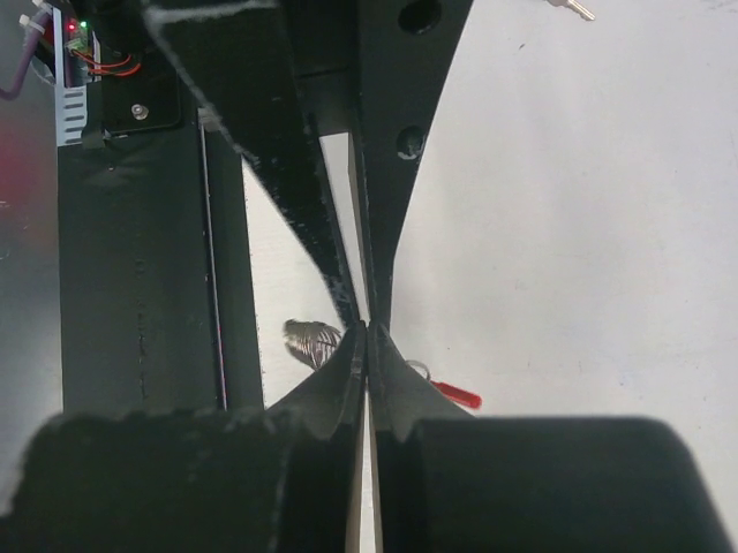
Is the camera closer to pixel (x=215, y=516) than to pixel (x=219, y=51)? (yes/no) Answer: yes
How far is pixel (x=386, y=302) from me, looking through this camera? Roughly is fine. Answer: 15cm
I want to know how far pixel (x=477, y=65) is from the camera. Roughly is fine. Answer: 41cm
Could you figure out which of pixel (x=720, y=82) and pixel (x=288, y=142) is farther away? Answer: pixel (x=720, y=82)
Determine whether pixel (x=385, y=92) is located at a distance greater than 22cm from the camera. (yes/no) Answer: no
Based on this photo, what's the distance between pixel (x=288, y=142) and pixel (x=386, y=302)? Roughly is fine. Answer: 7cm
